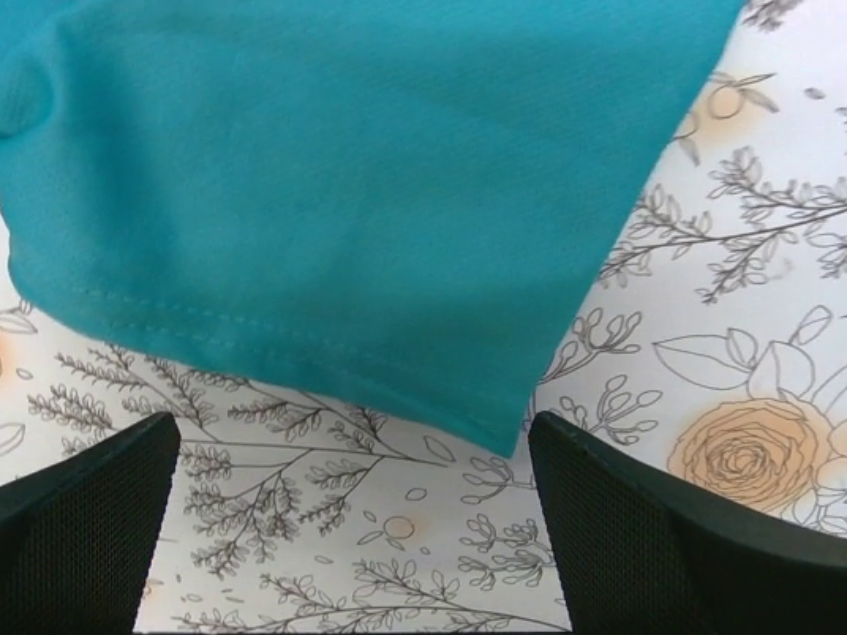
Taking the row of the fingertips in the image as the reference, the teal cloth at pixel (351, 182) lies above it.
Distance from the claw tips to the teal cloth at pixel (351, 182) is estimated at 57 mm.
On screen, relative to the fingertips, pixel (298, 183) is higher.
